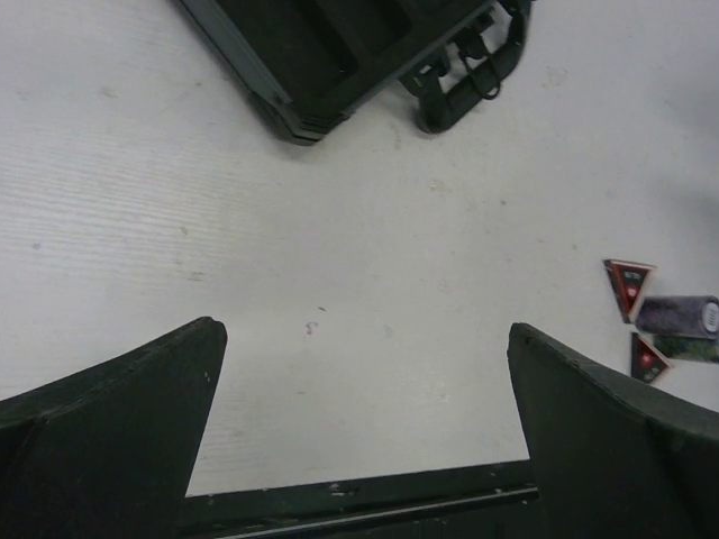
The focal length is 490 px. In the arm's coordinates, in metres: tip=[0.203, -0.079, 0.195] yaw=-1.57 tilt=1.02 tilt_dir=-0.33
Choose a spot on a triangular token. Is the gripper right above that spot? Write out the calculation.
Triangular token: pixel (629, 274)
Spot straight below the gripper: (242, 313)
Offset right in the image ~ 0.377 m
Offset up in the image ~ 0.036 m
Image right, in the arm's axes = (cos(yaw), sin(yaw)) = (cos(-1.57), sin(-1.57)) = (0.001, -1.000)
Image up, in the arm's axes = (-sin(yaw), cos(yaw)) = (1.000, 0.001)
Move = offset right * image right + offset up * image up = 0.377 * (0.001, -1.000) + 0.036 * (1.000, 0.001) = (0.036, -0.377) m
Goal = tip + move = (0.203, -0.079) + (0.036, -0.377) = (0.239, -0.456) m
Distance to move = sqrt(0.036**2 + (-0.377)**2) = 0.379 m
Lined up (within 0.02 m)? 0.379 >= 0.02, so no
